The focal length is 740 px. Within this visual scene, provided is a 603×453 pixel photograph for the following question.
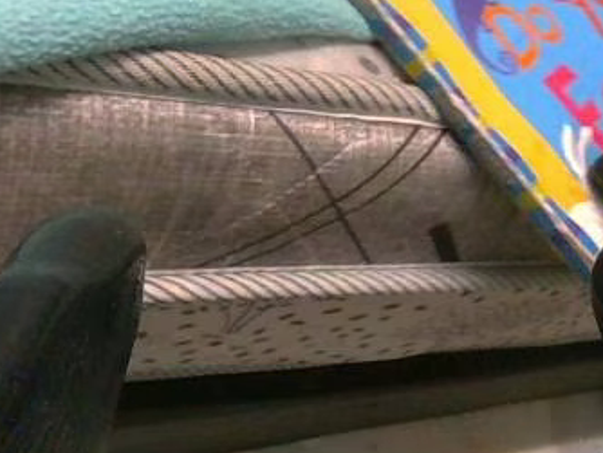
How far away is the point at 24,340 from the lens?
0.067 m

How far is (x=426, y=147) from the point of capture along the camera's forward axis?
241 millimetres

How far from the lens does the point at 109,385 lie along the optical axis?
0.291 ft

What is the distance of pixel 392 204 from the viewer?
9.82 inches

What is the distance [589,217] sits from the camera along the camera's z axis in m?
0.245

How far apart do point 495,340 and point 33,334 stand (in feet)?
1.237

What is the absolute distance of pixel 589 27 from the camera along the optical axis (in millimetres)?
289

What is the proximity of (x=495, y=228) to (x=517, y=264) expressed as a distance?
0.032 meters

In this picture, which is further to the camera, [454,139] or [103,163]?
[454,139]

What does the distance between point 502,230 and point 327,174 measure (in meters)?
0.088

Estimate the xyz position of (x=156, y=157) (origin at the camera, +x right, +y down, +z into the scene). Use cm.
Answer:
(-4.0, -1.9, 20.3)

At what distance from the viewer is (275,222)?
235 mm

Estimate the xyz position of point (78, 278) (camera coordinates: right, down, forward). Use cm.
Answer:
(-2.3, 0.5, 7.8)

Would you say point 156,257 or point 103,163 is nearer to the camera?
point 103,163

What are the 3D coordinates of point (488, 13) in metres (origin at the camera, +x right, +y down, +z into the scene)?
(0.068, -0.078, 0.262)

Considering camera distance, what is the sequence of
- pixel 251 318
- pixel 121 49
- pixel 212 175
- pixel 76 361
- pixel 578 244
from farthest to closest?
pixel 251 318
pixel 578 244
pixel 212 175
pixel 121 49
pixel 76 361

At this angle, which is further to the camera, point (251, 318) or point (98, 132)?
point (251, 318)

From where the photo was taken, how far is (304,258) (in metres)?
0.253

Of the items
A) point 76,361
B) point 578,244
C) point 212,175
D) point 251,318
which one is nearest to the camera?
point 76,361

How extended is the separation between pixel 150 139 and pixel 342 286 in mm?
98

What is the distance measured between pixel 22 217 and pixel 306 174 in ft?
0.271

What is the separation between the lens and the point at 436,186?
0.251 m

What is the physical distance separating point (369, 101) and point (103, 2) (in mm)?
85
